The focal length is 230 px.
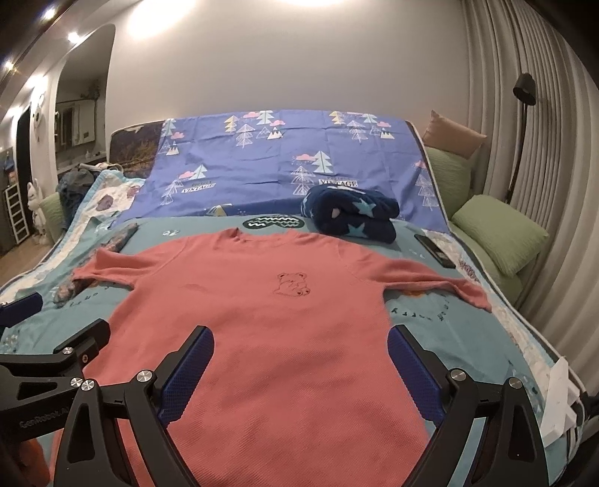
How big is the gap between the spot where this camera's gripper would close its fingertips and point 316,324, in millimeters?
136

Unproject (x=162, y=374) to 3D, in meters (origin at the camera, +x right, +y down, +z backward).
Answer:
(-0.051, 0.041, -0.067)

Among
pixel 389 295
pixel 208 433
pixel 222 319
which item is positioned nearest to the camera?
pixel 208 433

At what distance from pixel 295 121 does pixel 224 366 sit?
4.005ft

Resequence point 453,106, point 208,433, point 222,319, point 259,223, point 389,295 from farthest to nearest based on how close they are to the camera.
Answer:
point 453,106, point 259,223, point 389,295, point 222,319, point 208,433

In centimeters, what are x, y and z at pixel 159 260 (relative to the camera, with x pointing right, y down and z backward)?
(-25.0, -0.5, -35.5)

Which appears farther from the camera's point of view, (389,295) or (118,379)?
(389,295)

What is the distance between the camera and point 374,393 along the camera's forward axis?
0.18m

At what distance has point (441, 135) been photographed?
0.99 meters

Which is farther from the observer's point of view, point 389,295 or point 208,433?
point 389,295

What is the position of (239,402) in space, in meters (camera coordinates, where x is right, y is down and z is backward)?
(-0.054, 0.122, -0.171)

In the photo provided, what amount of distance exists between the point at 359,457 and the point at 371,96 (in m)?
1.52

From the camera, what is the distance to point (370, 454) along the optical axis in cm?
13.0

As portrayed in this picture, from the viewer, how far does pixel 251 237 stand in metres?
0.46

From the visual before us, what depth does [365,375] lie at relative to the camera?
7.88 inches

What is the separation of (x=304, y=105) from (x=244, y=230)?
106.1 centimetres

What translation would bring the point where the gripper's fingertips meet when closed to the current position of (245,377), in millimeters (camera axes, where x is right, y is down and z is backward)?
(-53, 71, -67)

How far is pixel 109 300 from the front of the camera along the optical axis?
0.27 meters

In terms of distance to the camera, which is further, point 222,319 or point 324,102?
point 324,102

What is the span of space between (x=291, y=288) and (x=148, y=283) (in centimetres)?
22.3

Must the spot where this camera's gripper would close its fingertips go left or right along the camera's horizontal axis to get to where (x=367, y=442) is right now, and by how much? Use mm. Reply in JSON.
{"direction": "right", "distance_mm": 53}

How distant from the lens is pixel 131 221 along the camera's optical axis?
0.64 m

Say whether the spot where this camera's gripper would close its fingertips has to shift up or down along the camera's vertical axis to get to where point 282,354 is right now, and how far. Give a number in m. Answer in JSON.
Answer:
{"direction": "down", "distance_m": 0.056}

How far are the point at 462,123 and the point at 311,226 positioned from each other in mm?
1479

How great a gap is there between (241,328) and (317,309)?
9.5 cm

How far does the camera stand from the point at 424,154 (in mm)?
1010

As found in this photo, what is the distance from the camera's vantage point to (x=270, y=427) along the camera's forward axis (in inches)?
6.03
